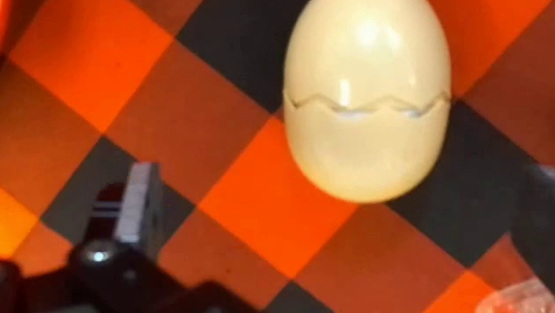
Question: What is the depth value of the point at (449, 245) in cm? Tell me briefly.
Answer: Close to 21.9 cm.

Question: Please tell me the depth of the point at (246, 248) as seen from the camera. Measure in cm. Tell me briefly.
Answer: It's about 22.3 cm away.

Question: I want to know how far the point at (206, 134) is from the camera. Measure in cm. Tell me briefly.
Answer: I'd say 21.0 cm.

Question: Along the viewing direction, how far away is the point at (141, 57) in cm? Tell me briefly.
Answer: 20.3 cm or so.

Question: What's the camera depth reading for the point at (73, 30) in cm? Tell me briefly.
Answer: Approximately 20.0 cm.

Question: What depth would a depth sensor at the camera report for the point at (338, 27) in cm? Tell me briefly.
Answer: About 16.6 cm from the camera.

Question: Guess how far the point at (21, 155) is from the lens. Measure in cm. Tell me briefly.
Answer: Close to 21.4 cm.

